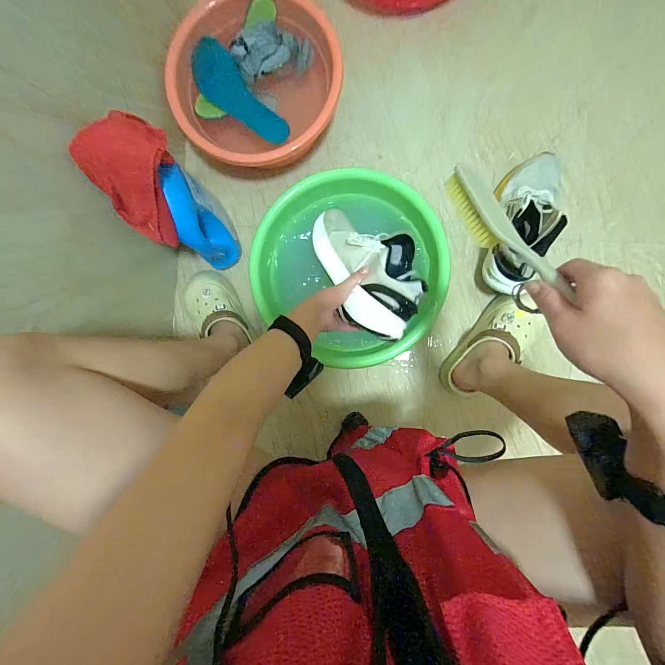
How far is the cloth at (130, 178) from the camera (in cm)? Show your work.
Opposite edges: (81, 129), (180, 245)
Physical span ≈ 23.9 cm
Span in the image = sqrt((180 - 81)^2 + (245 - 129)^2) = 153 px
Focal length ≈ 320 px
Depth = focal length * physical span / span in the image = 320 * 23.9 / 153 = 50.0 cm
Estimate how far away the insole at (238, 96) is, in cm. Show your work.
Opposite edges: (197, 42), (281, 144)
Physical span ≈ 26.1 cm
Span in the image = sqrt((281 - 197)^2 + (144 - 42)^2) = 132 px
Depth = focal length * physical span / span in the image = 320 * 26.1 / 132 = 63.3 cm
